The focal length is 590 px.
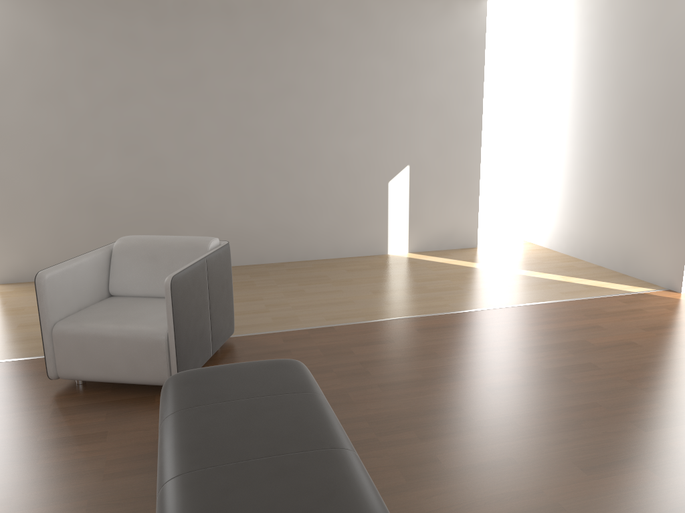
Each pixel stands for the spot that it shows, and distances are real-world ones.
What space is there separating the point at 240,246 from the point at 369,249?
1350mm

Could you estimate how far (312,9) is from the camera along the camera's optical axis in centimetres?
556

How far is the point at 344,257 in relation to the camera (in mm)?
6188

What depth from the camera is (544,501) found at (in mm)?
2237

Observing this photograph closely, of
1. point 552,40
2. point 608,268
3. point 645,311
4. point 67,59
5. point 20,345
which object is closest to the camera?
point 20,345

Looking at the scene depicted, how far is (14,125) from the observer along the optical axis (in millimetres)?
5095

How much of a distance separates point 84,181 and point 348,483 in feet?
14.6

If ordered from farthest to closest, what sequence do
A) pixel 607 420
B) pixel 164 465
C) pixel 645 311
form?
pixel 645 311 > pixel 607 420 > pixel 164 465

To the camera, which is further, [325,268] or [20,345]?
[325,268]

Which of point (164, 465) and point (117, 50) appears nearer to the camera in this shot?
point (164, 465)

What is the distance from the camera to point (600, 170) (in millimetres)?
5622

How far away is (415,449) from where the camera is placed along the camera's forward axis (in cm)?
260

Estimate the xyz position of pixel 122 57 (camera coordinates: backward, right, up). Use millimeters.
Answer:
(-5210, -1930, 1748)

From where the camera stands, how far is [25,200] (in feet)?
17.2

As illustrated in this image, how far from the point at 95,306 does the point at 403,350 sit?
6.07 ft

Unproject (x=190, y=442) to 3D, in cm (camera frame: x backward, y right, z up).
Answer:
(-203, -52, -64)

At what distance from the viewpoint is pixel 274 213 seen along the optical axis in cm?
588

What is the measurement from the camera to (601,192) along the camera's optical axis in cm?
563

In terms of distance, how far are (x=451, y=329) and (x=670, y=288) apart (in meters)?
2.17

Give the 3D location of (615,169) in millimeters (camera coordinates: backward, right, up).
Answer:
(-5432, 2496, 799)

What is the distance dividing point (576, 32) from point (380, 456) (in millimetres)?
4936

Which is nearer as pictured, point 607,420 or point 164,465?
point 164,465

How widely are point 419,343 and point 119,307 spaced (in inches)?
72.4
